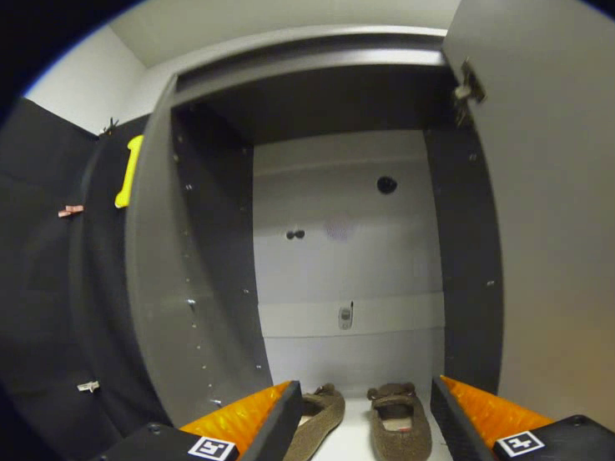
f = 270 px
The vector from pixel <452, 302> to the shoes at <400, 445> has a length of 26 cm.
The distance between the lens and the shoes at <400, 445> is 22 cm.
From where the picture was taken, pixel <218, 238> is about 39 cm away.
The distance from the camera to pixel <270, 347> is 48 cm.
